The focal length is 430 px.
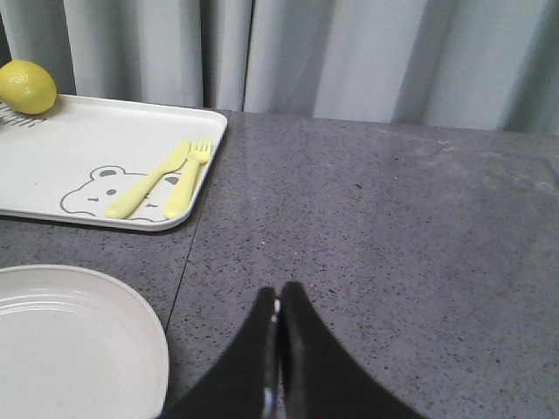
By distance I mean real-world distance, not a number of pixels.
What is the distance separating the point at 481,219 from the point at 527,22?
12.09 inches

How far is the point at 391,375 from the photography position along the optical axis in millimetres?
293

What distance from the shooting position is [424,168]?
1.791ft

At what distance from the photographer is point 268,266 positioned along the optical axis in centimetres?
37.1

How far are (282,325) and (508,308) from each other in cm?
33.0

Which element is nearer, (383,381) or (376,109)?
(383,381)

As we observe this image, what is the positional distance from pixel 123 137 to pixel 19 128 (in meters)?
0.13

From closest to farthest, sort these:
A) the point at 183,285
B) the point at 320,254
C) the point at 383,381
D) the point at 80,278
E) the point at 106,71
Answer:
the point at 383,381
the point at 80,278
the point at 183,285
the point at 320,254
the point at 106,71

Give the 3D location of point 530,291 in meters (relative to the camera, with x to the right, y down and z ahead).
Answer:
(0.218, 0.079, 0.374)

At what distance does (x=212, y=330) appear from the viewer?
12.31 inches

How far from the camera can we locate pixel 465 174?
0.54m

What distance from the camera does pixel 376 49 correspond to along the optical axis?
614mm

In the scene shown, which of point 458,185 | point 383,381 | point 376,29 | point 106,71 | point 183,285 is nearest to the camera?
point 383,381

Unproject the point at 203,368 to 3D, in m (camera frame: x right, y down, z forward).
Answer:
(-0.049, 0.113, 0.288)

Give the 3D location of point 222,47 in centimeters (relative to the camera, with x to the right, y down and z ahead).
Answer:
(-7.7, -21.5, 61.2)

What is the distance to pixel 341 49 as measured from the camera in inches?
24.80

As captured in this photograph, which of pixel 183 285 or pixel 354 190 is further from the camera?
pixel 354 190

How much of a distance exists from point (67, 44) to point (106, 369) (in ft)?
1.77

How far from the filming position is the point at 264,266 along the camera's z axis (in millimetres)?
371

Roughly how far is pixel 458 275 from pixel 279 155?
255 mm

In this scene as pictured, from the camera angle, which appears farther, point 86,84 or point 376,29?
point 86,84

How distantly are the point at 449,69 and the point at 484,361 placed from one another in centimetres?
46.9

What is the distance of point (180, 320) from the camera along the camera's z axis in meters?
0.32
